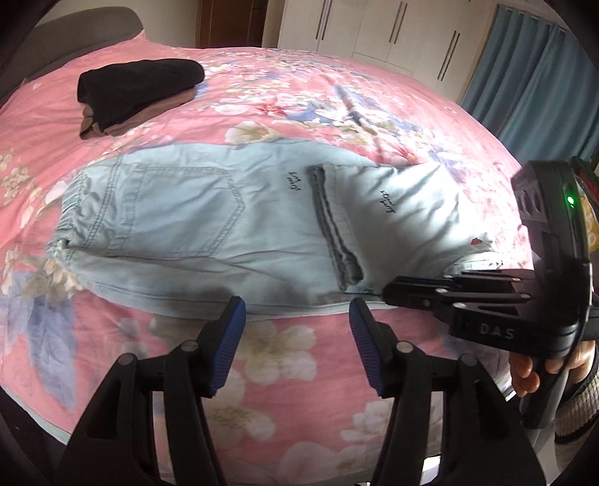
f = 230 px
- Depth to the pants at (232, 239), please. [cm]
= 17.2
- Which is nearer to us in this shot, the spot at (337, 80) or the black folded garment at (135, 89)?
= black folded garment at (135, 89)
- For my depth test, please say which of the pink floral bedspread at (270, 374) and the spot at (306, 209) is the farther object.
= spot at (306, 209)
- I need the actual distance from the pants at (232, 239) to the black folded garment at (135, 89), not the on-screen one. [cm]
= 38.7
